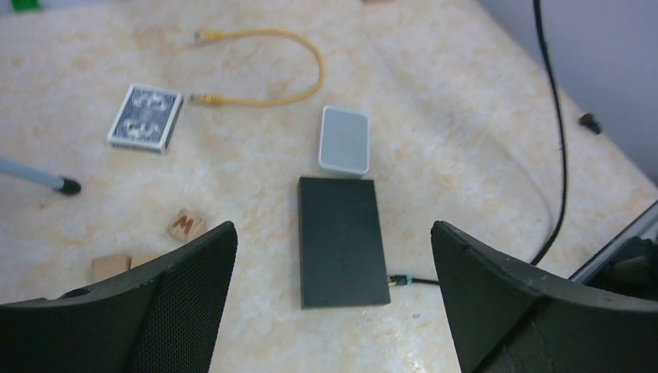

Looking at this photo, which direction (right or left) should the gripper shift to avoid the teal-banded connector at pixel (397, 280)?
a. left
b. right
a
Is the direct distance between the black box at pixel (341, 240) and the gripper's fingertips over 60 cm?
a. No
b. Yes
a
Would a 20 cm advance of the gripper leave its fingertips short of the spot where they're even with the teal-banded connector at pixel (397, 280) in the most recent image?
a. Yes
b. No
b
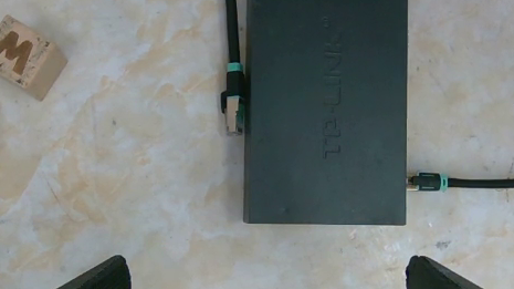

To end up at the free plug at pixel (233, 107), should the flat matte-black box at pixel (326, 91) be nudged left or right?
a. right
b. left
b
